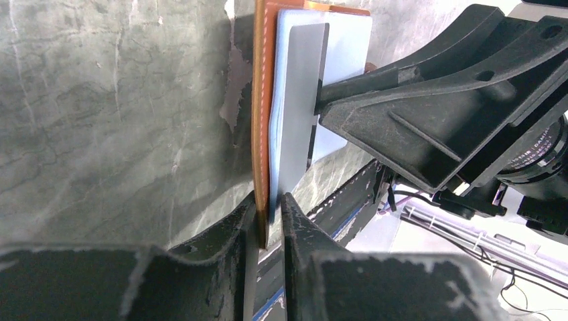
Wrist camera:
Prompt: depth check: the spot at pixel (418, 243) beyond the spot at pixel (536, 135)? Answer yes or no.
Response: Yes

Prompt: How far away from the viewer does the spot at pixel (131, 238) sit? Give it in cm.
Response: The spot at pixel (131, 238) appears at a camera distance of 11.8 cm.

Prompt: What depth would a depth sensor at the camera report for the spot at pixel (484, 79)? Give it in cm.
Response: The spot at pixel (484, 79) appears at a camera distance of 13.8 cm.

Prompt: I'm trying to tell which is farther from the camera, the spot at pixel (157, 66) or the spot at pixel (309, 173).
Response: Ranking the spot at pixel (157, 66) and the spot at pixel (309, 173) by depth, the farther comes out as the spot at pixel (309, 173).

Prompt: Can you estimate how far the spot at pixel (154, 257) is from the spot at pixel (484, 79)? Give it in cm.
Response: A straight line from the spot at pixel (484, 79) to the spot at pixel (154, 257) would be 16.1 cm long.

